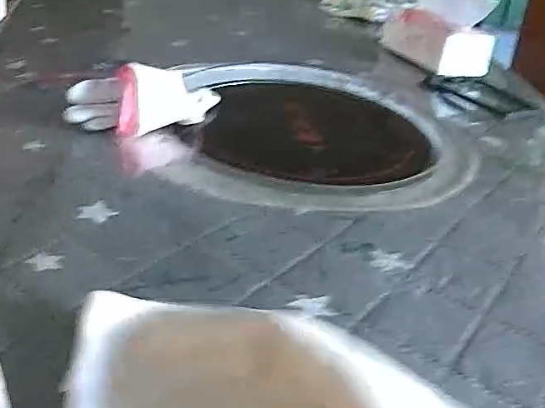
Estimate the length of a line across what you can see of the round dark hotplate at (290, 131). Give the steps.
Physical size ~ 19.6 cm
Edge pixels: (211, 116), (433, 158)
Size in the image = sqrt((433 - 211)**2 + (158 - 116)**2) = 226 px
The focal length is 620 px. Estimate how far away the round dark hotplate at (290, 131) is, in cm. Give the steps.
Depth = focal length * physical size / size in the image = 620 * 19.6 / 226 = 53.8 cm
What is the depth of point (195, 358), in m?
0.27
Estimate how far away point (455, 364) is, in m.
0.31
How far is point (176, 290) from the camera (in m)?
0.33
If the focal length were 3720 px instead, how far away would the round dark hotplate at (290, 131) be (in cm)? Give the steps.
Depth = focal length * physical size / size in the image = 3720 * 19.6 / 226 = 322.6 cm
